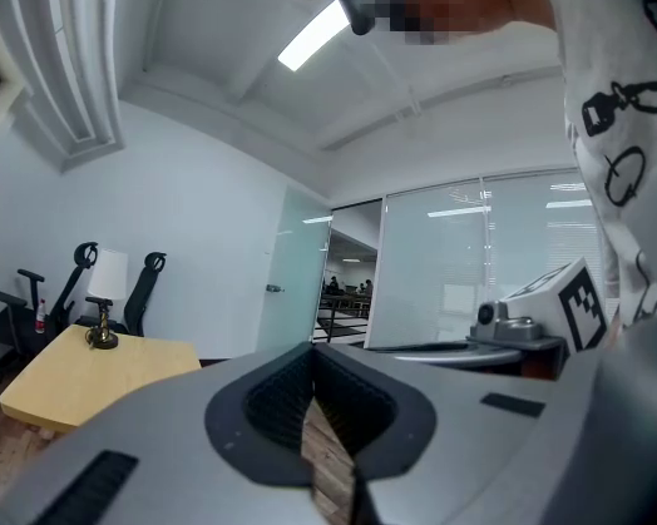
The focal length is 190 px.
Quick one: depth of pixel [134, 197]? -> approx. 1.12 metres
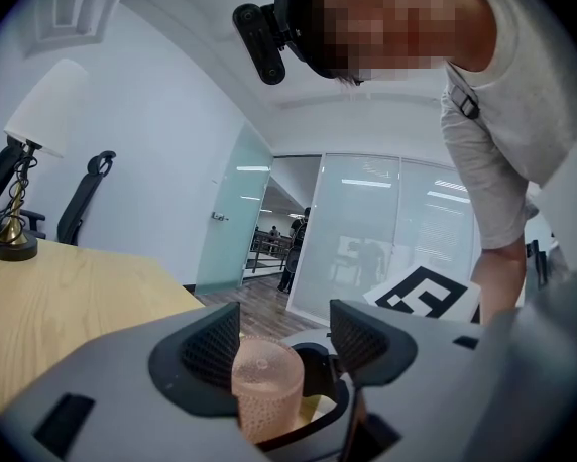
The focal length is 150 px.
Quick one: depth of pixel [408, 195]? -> approx. 1.62 metres
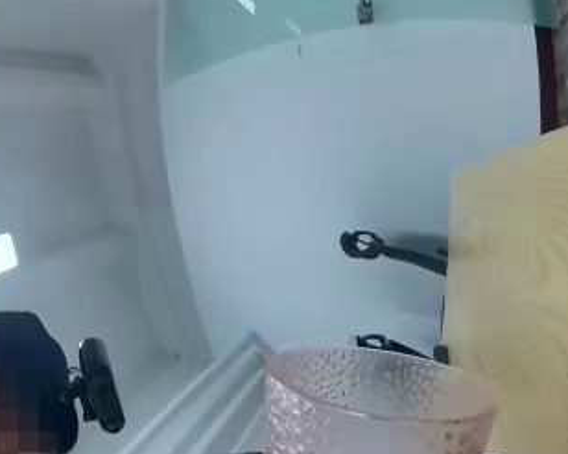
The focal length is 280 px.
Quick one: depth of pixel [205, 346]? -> approx. 2.37 metres
